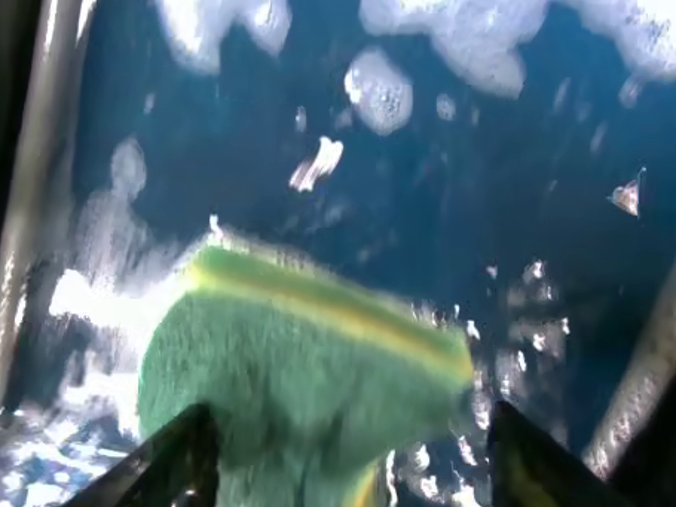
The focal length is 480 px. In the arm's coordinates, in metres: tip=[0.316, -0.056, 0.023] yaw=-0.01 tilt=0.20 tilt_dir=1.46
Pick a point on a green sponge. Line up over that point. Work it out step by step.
Green sponge: at (294, 367)
Where the gripper would land: (348, 409)
Error right in the picture ≈ -0.011 m
Error up in the picture ≈ 0.010 m
Picture right, in the arm's axes = (cos(yaw), sin(yaw)) = (cos(-0.01), sin(-0.01)) = (1.000, -0.010)
Picture up, in the arm's axes = (-sin(yaw), cos(yaw)) = (0.010, 1.000)
Move = error right × picture right + error up × picture up = -0.011 × (1.000, -0.010) + 0.010 × (0.010, 1.000) = (-0.011, 0.010) m
Goal = tip + move = (0.316, -0.056) + (-0.011, 0.010) = (0.305, -0.046) m
Length of the move = √((-0.011)² + 0.010²) = 0.015 m
Lined up already (within 0.02 m)? 0.015 < 0.02, so yes
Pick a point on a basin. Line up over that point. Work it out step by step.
Basin: at (18, 272)
Where the gripper would land: (348, 409)
Error right in the picture ≈ -0.081 m
Error up in the picture ≈ 0.023 m
Picture right, in the arm's axes = (cos(yaw), sin(yaw)) = (cos(-0.01), sin(-0.01)) = (1.000, -0.010)
Picture up, in the arm's axes = (-sin(yaw), cos(yaw)) = (0.010, 1.000)
Move = error right × picture right + error up × picture up = -0.081 × (1.000, -0.010) + 0.023 × (0.010, 1.000) = (-0.081, 0.024) m
Goal = tip + move = (0.316, -0.056) + (-0.081, 0.024) = (0.235, -0.032) m
Length of the move = √((-0.081)² + 0.024²) = 0.084 m
Lined up already (within 0.02 m)? 0.084 ≥ 0.02, so no
